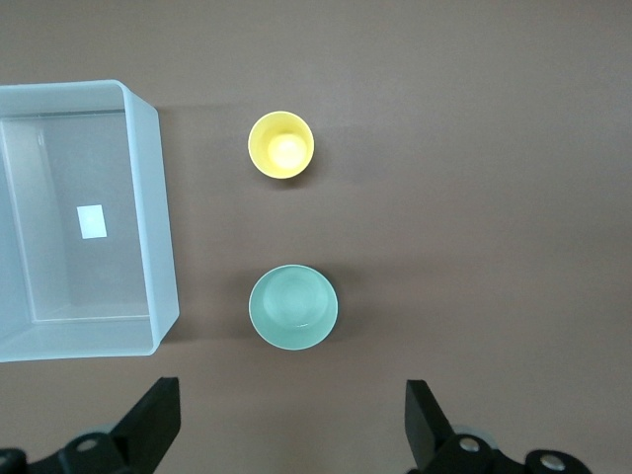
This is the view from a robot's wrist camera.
object width the small pale mint-green bowl located at column 292, row 306 = 123 millimetres
the yellow cup located at column 281, row 138 depth from viewpoint = 524 millimetres
